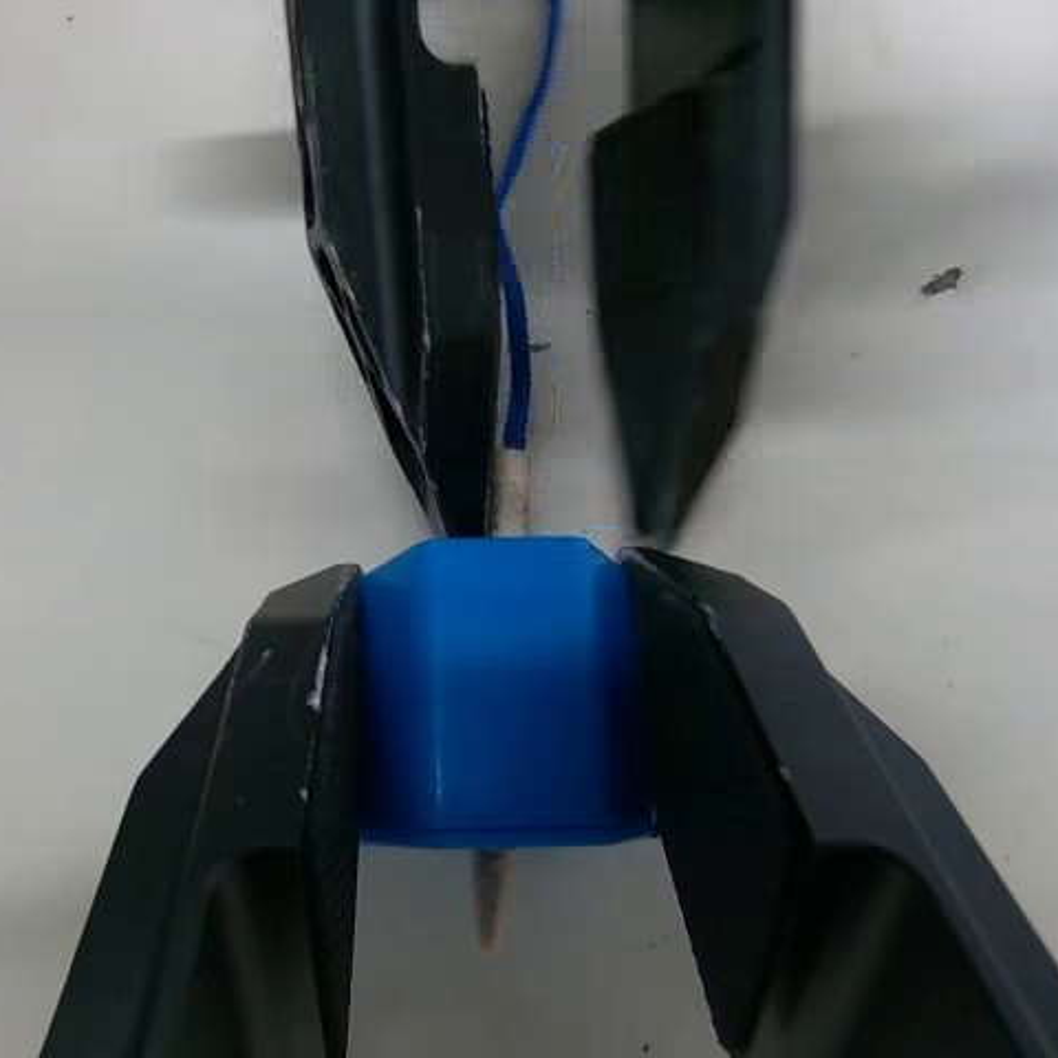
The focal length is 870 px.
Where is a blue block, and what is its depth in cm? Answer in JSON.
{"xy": [505, 710], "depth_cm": 8.1}
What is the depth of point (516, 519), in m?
0.114
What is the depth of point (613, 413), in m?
0.107
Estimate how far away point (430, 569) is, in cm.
8.7
